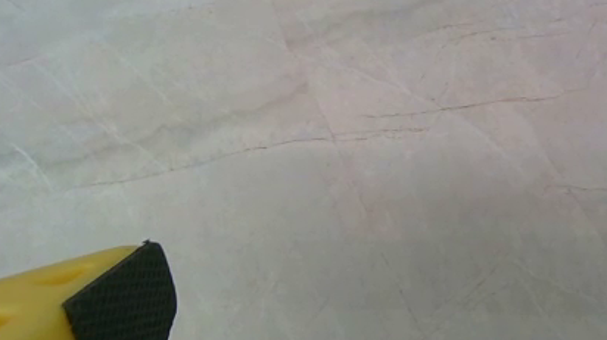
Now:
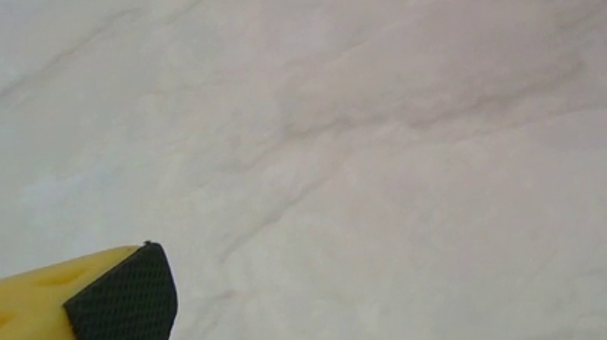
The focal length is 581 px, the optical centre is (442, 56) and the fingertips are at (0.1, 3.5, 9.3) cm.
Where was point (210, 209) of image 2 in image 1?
out of view
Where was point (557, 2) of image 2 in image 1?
[294, 14]
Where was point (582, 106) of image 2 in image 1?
[292, 139]
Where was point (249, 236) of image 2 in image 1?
out of view
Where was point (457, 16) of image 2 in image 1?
[163, 30]
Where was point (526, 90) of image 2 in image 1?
[223, 118]
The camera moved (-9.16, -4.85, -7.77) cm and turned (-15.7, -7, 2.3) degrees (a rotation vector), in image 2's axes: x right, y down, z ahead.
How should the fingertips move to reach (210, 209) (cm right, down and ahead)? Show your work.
Same point in image 1: out of view, so can't triangulate
Depth ≈ 29.3 cm
Right of the camera = (x - centre x) * depth / focal length = (210 - 442) * 29.3 / 581 = -11.7 cm
Down from the camera = (y - centre y) * depth / focal length = (209 - 56) * 29.3 / 581 = 7.7 cm
From the fingertips = (right, down, depth) - fingertips = (-11.7, 7.7, 29.3) - (0.1, 3.5, 9.3) = (-11.8, 4.2, 20.0) cm
If I closed now, would that point be between the fingertips? no
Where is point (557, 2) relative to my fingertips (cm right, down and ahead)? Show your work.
Same point in image 1: (294, 14)
Lens distortion: small
Without the rotation = (294, 14) rotated by (15.7, 7, -2.3) degrees = (357, -146)
Shift in x = 357 - 557 = -200 px
Pixels from centre = 357 - 442 = -85 px
Depth = (focal length * move right - pixels from centre * move ahead) / shift = (581 * (-9.16) - (-85) * (-7.77)) / (-200) = (-5321.96 - 660.45) / (-200) = -5982.41 / (-200) = 29.9 cm
Right of the camera = (x - centre x) * depth / focal length = (557 - 442) * 29.9 / 581 = 5.9 cm
Down from the camera = (y - centre y) * depth / focal length = (2 - 56) * 29.9 / 581 = -2.8 cm
From the fingertips = (right, down, depth) - fingertips = (5.9, -2.8, 29.9) - (0.1, 3.5, 9.3) = (5.8, -6.3, 20.6) cm
If I closed now, would that point be between the fingertips? no
